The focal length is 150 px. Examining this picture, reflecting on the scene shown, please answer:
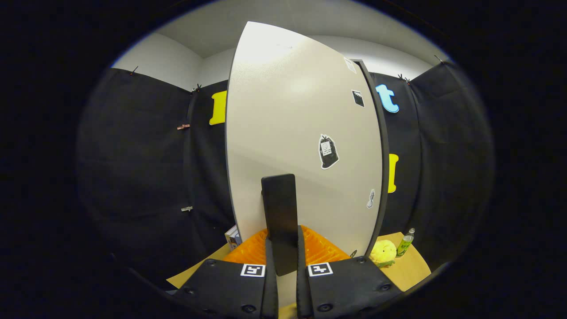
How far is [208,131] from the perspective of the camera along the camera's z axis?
90.3 centimetres

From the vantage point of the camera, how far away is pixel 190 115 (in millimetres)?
899

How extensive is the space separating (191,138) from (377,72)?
1.59m

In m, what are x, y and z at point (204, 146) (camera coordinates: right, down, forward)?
(-0.587, -0.154, 0.906)

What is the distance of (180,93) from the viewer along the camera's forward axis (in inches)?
31.60

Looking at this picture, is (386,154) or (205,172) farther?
(205,172)

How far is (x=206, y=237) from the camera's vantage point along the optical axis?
2.918 ft

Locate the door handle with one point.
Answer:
(280, 221)

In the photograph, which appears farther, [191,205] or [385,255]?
[191,205]

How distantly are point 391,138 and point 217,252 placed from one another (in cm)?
132.7

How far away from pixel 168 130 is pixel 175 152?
0.19 metres

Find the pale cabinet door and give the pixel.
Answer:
(300, 132)

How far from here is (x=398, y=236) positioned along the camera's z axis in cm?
56.3

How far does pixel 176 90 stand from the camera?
0.75 m

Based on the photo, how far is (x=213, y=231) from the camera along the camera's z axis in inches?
36.15

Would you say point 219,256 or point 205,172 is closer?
point 219,256

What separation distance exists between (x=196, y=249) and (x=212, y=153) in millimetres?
862

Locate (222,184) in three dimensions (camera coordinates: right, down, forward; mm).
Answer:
(-435, 147, 896)

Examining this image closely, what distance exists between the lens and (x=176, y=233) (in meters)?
0.68
